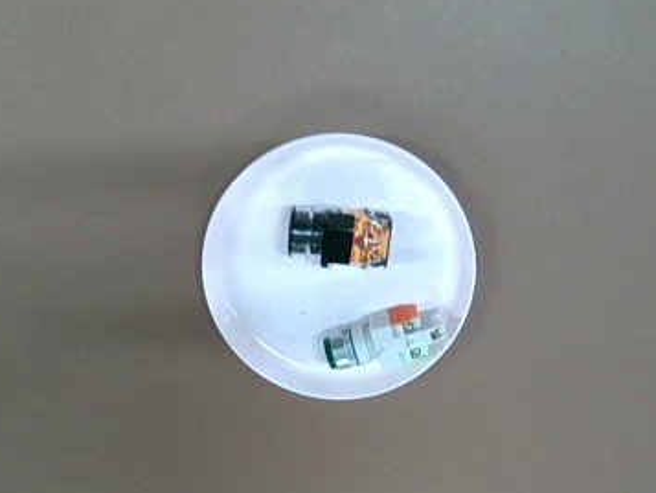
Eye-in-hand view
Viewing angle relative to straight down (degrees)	13
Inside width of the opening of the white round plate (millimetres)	174
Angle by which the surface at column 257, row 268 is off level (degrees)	3
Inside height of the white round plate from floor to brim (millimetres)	14
